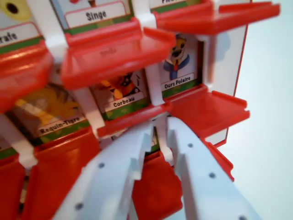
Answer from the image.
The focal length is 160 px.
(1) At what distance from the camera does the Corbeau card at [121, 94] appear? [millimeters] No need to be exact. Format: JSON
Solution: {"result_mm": 77}
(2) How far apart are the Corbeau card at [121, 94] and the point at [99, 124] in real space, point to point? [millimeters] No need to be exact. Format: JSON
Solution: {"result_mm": 17}
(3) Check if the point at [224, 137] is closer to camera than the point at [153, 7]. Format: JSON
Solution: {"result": false}
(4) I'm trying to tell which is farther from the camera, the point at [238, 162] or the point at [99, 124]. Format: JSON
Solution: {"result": "point at [238, 162]"}
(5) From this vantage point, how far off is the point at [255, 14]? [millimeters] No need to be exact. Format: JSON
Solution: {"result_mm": 36}
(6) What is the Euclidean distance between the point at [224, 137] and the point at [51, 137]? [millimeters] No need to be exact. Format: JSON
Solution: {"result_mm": 112}
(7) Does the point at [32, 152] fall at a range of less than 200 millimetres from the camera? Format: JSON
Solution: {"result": true}
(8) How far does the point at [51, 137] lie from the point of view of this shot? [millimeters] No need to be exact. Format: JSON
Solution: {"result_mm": 75}
